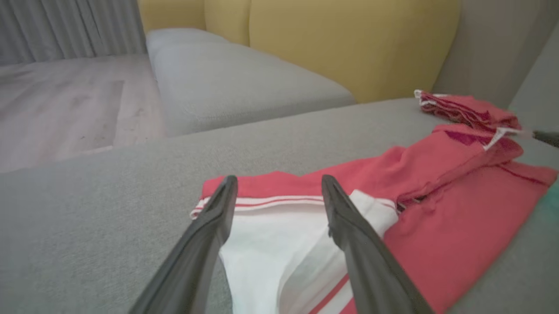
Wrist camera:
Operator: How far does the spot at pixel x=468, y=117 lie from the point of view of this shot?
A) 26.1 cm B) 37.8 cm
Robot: B
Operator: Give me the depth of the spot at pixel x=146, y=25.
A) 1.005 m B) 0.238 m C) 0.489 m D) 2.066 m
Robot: D
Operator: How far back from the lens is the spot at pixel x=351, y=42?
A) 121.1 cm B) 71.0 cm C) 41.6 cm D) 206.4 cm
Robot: B
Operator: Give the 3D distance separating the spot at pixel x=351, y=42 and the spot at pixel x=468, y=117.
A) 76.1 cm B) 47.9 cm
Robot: B
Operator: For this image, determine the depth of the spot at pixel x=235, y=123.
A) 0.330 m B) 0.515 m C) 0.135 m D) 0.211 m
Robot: B
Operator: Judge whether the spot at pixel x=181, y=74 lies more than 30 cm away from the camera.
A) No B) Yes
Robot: B
